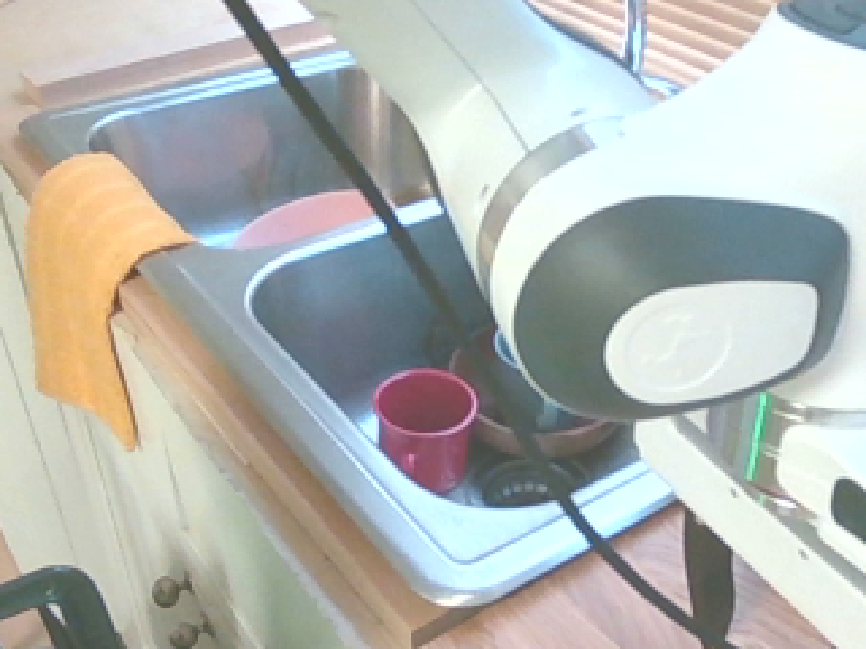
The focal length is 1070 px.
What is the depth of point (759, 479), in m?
0.417
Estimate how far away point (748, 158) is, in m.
0.326
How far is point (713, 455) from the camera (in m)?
0.489
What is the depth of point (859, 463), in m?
0.384
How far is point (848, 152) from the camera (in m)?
0.327
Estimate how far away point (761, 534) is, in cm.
46.8
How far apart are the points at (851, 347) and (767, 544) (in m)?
0.129
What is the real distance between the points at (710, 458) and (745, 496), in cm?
2.6
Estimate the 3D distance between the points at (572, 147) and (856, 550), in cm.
18.6
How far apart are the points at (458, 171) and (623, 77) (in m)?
0.072
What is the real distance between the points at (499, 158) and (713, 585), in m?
0.277
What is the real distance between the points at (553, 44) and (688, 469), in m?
0.212
